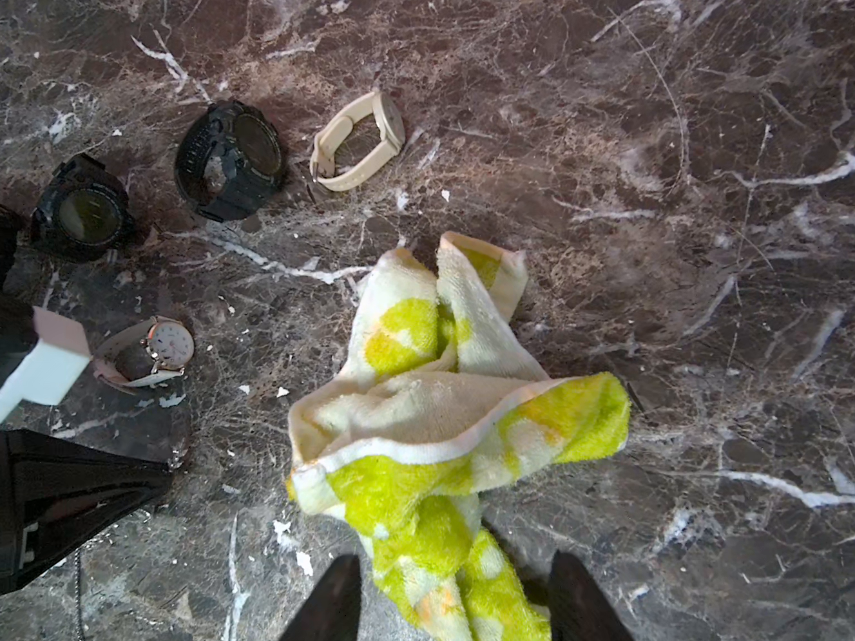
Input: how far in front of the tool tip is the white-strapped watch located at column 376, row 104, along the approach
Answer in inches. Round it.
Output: Around 9 in forward.
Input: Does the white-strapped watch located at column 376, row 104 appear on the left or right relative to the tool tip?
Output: The white-strapped watch located at column 376, row 104? left.
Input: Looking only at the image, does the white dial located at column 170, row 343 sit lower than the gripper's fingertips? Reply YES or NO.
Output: NO.
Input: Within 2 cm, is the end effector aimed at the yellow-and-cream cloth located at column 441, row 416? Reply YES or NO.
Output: NO.
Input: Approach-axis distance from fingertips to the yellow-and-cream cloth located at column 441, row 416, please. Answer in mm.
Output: 94 mm ahead.
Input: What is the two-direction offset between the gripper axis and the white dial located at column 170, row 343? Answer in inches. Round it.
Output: It's 7 in left and 2 in down.
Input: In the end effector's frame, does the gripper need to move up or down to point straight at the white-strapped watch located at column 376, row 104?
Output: It's up.
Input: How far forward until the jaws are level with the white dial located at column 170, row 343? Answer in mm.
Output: 191 mm forward.
